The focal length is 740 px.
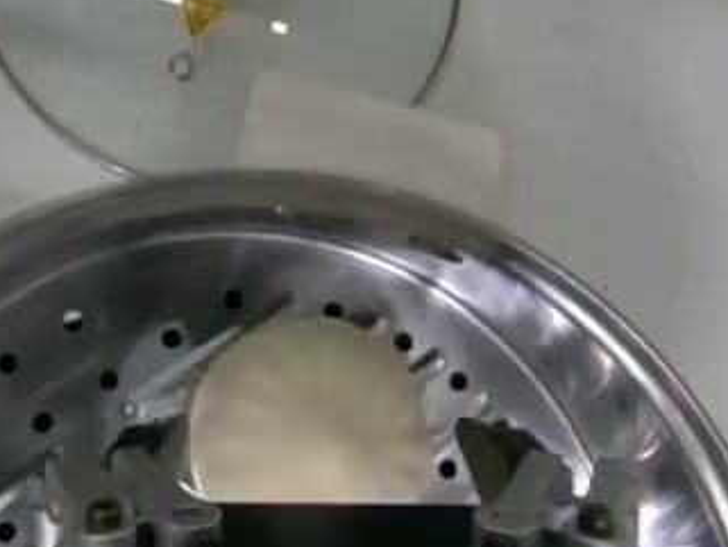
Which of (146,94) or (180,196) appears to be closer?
(180,196)

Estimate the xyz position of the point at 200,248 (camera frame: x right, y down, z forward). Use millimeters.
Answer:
(-58, -9, 259)

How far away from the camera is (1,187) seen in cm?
38.1

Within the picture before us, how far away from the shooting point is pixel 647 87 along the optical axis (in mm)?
482

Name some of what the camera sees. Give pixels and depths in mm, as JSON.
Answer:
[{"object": "baozi", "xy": [305, 416], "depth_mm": 231}]

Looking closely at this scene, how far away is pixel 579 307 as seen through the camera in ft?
0.84

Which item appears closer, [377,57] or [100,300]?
[100,300]

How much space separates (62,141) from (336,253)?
0.692 ft

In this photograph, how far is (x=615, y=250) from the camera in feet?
1.51

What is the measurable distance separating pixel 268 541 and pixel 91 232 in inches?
5.32

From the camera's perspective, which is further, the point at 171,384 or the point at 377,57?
the point at 377,57

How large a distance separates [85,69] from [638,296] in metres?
0.35

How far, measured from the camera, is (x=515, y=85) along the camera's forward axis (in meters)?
0.46

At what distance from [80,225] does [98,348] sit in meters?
0.04

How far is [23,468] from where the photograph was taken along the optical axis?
0.802ft

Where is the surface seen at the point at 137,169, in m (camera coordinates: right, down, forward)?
(-0.126, -0.058, 0.400)

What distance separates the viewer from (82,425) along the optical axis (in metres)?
0.25

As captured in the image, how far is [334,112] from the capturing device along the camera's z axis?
16.39 inches
